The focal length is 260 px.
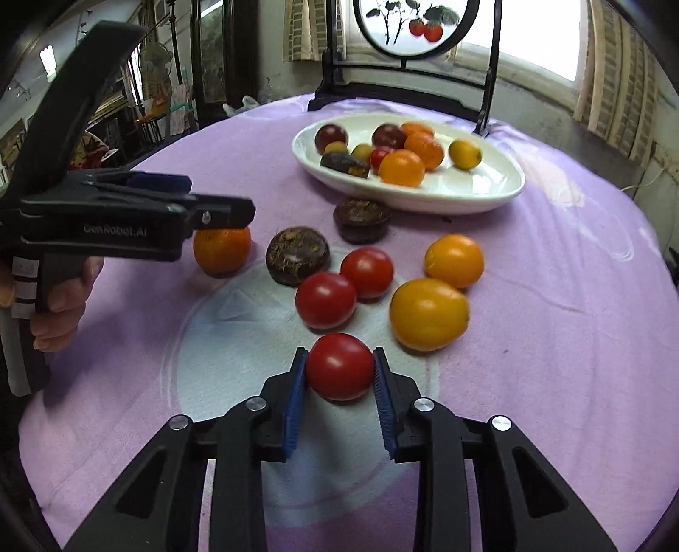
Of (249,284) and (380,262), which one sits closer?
(380,262)

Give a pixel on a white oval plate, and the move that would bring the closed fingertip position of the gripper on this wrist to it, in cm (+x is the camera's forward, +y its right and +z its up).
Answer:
(487,187), offset (10.5, 15.7, 14.6)

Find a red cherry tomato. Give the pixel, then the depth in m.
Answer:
[339,366], 0.106 m

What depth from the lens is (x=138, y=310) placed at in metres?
0.15

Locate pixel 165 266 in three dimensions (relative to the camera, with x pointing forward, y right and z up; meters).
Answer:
(0.180, -0.144, 0.018)

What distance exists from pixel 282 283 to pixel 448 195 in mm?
128

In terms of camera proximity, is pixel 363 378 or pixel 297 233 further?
pixel 297 233

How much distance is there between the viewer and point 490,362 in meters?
0.13

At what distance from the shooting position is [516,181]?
206 millimetres

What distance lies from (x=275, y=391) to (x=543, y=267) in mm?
221

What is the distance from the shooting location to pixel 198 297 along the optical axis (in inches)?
6.32

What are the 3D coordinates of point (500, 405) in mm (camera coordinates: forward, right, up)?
(112, 86, -62)

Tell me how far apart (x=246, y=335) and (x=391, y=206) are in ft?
0.46

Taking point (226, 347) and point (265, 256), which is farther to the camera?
point (265, 256)

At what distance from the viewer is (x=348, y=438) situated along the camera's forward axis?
0.354ft

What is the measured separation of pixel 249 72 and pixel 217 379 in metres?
1.72

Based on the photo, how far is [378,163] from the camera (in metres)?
0.22

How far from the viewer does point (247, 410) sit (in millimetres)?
73

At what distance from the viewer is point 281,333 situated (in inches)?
5.67
